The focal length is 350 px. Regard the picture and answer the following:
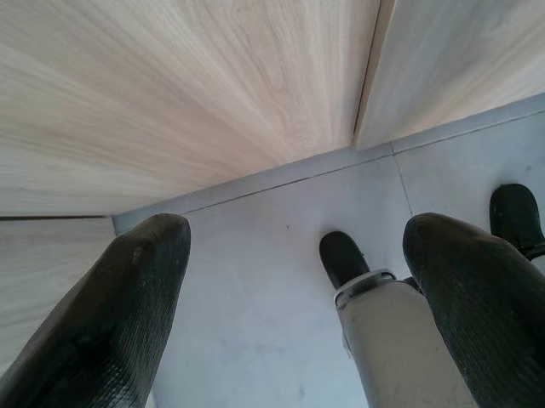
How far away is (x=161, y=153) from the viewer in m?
0.363

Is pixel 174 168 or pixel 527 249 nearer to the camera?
pixel 174 168

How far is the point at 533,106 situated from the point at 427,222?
668 mm

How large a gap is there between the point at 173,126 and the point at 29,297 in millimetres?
373

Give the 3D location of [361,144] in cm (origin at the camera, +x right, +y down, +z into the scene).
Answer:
(14.3, -9.4, 54.8)

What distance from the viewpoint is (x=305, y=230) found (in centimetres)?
65.2

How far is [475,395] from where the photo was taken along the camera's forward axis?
0.073 metres

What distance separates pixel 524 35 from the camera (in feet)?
0.900

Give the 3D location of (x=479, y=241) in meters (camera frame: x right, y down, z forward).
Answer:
(0.045, 0.008, 0.073)

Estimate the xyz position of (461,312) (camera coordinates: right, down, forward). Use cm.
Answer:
(4.1, 2.4, 7.3)

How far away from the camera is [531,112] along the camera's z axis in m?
0.588

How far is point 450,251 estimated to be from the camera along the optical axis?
0.254 ft

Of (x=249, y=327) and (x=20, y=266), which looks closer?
(x=20, y=266)

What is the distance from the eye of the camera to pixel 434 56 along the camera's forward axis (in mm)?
266

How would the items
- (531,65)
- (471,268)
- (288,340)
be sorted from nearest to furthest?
(471,268) → (531,65) → (288,340)

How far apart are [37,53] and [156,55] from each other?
56 mm

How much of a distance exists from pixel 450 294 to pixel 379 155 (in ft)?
1.920

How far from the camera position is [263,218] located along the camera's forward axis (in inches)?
26.17

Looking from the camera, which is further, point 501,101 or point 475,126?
point 475,126

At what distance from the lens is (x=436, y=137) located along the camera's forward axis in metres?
0.615

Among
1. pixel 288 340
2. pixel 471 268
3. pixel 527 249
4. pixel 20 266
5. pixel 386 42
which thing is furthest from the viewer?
pixel 288 340

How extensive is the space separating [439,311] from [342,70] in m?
0.234

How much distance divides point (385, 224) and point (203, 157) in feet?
1.199
